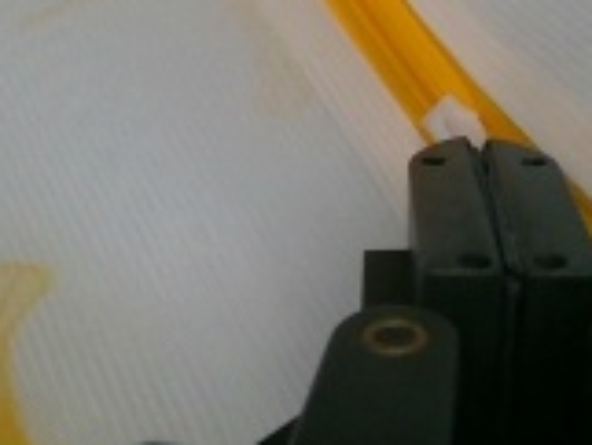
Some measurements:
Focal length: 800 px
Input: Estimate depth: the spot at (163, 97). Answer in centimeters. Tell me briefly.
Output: From where the picture was taken, the spot at (163, 97) is about 13.0 centimeters away.
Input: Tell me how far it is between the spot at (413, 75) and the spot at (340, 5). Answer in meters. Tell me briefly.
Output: Taking depth into account, the spot at (413, 75) and the spot at (340, 5) are 0.019 meters apart.
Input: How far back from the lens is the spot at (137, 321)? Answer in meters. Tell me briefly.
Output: In this image, the depth of the spot at (137, 321) is roughly 0.109 meters.
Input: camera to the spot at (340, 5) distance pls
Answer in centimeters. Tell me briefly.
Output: The spot at (340, 5) sits 12.8 centimeters from the camera.
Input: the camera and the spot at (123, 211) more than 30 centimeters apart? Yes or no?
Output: No
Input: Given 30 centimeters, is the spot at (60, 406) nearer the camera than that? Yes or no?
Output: Yes
